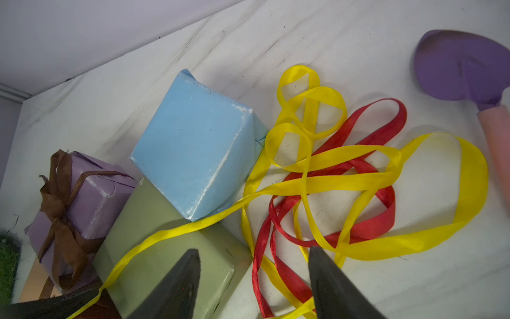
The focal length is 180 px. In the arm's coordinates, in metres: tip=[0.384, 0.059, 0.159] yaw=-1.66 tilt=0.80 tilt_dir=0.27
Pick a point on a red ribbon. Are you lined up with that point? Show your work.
Red ribbon: at (386, 220)
Spot straight below the gripper: (289, 233)
Error right in the image ≈ 0.101 m
Error up in the image ≈ 0.015 m
Image right, in the arm's axes = (cos(yaw), sin(yaw)) = (cos(-1.66), sin(-1.66)) = (-0.089, -0.996)
Image up, in the arm's axes = (-sin(yaw), cos(yaw)) = (0.996, -0.089)
Move = error right × image right + error up × image up = 0.101 × (-0.089, -0.996) + 0.015 × (0.996, -0.089) = (0.006, -0.102) m
Goal = tip + move = (0.384, 0.059) + (0.006, -0.102) = (0.390, -0.043) m
Length of the move = √(0.006² + (-0.102)²) = 0.102 m
Lined up (within 0.02 m)? 0.102 ≥ 0.02, so no
